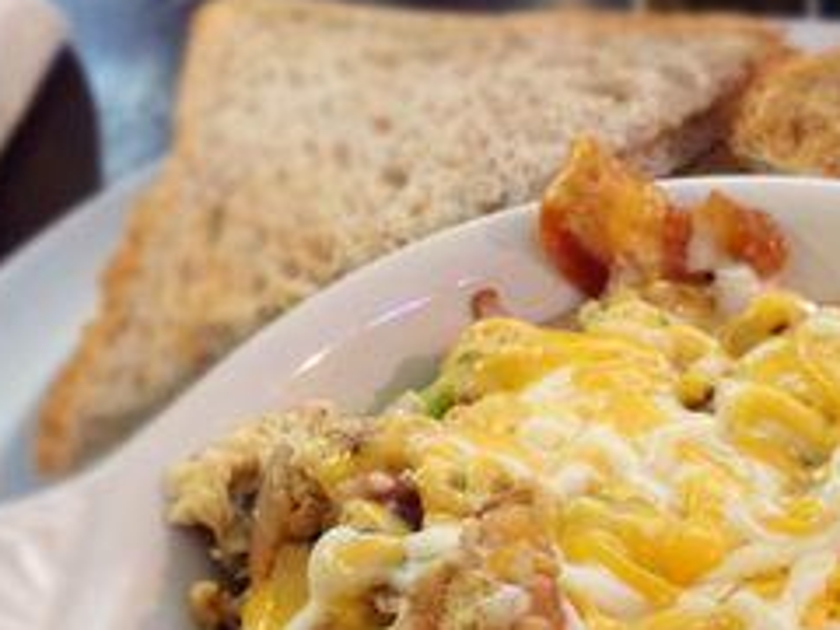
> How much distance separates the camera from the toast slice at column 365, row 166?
29.9 centimetres
